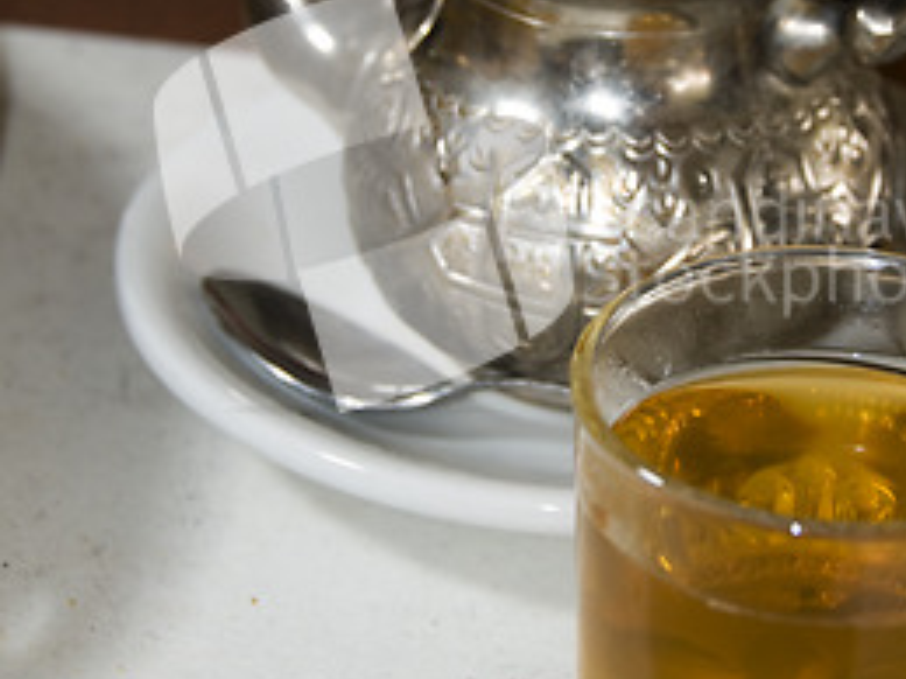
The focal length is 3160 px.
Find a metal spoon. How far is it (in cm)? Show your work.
Position in the image: (369, 355)
Edges: (222, 330), (564, 383)
Size in the image = sqrt((564 - 222)**2 + (383 - 330)**2) = 346 px
Physical size ~ 5.8 cm
Distance = focal length * physical size / size in the image = 3160 * 5.8 / 346 = 53.0 cm
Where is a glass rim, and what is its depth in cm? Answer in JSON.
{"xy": [816, 526], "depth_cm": 40.3}
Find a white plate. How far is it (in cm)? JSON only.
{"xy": [501, 428], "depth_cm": 52.6}
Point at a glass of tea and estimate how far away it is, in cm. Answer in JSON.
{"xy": [827, 600], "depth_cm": 41.2}
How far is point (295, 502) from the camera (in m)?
0.524
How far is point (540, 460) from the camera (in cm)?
51.4
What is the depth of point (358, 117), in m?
0.553
